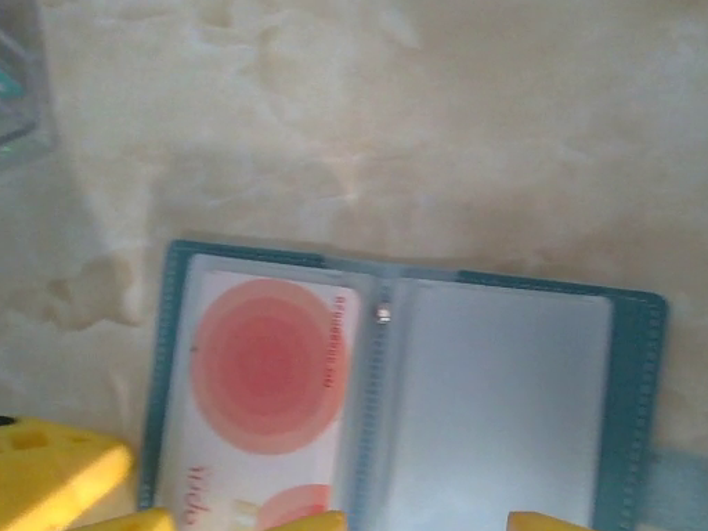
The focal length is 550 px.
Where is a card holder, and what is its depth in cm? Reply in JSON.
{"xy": [499, 390], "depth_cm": 14.9}
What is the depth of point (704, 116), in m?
0.148
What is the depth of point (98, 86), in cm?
20.3
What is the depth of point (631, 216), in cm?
15.2
